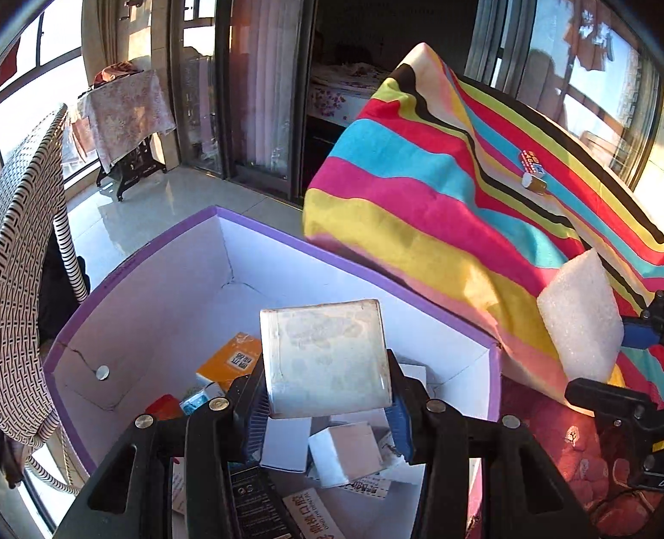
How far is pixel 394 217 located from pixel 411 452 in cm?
16.1

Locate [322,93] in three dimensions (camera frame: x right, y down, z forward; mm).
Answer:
(-56, -1174, 1470)

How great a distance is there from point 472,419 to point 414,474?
146 mm

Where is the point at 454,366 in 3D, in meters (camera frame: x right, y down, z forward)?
(0.115, 0.089, 0.217)

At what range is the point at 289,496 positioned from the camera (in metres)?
0.157

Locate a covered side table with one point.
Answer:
[125,114]

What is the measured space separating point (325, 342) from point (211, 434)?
0.050 metres

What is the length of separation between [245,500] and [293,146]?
1.164 m

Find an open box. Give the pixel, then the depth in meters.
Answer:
(350, 267), 0.209 meters

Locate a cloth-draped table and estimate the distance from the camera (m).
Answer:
[459,212], 0.187 m

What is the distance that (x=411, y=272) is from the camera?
0.593ft

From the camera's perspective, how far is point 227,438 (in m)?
0.063

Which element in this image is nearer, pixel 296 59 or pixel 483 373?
pixel 483 373

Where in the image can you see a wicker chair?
(18, 255)

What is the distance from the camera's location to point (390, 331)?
23.5cm

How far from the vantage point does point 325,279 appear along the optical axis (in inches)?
9.22

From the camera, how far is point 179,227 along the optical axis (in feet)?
0.741

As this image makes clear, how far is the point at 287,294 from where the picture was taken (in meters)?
0.284

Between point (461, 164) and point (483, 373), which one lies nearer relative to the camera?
point (483, 373)

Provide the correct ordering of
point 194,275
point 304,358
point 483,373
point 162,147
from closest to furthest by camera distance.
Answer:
point 304,358 → point 483,373 → point 194,275 → point 162,147

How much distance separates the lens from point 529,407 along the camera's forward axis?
0.567 feet
